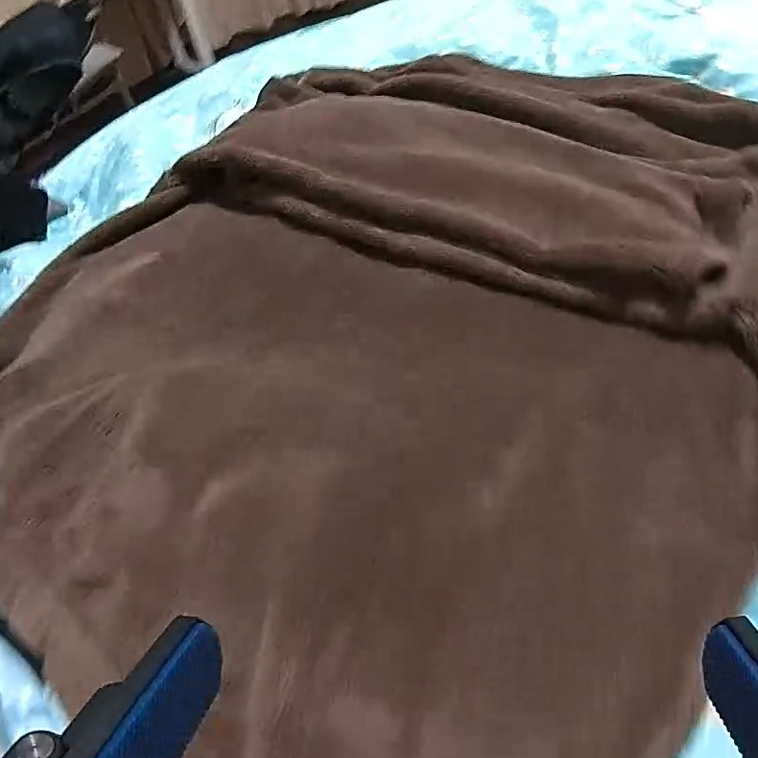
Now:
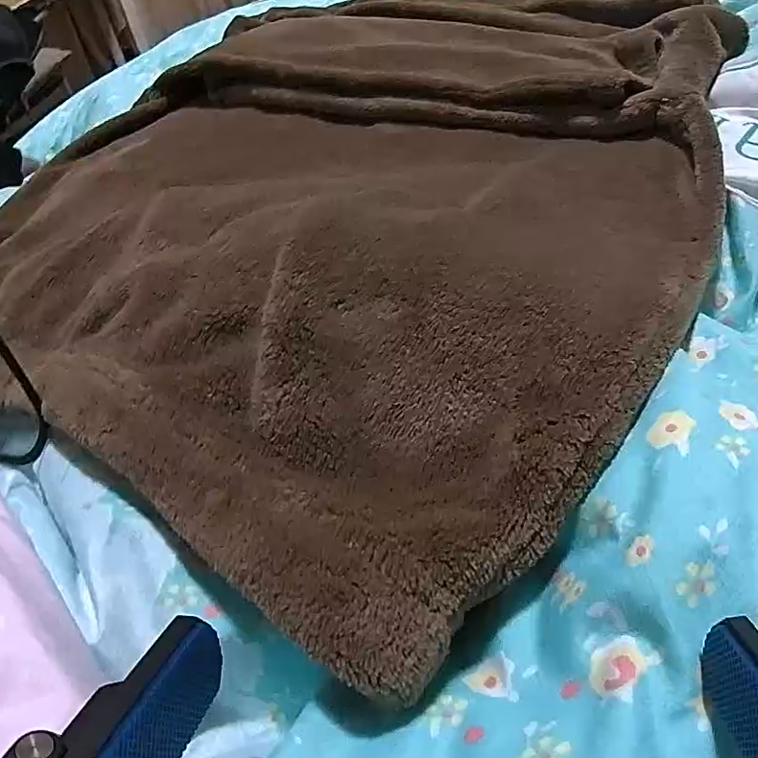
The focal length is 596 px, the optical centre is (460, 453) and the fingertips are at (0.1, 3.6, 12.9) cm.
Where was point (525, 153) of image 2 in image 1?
[577, 352]
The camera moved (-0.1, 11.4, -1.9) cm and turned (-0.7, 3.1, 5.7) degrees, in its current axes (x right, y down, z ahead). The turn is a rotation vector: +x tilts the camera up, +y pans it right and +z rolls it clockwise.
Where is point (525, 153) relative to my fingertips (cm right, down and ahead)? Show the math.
In image 1: (577, 352)
Lens distortion: too large to triangulate
Depth by eye ≈ 29.9 cm
Right of the camera ≈ 3.6 cm
Down from the camera ≈ -16.6 cm
From the fingertips = (right, down, depth) - fingertips = (3.6, -16.6, 29.9) - (0.1, 3.6, 12.9) = (3.5, -20.2, 17.0) cm
Between the fingers? no
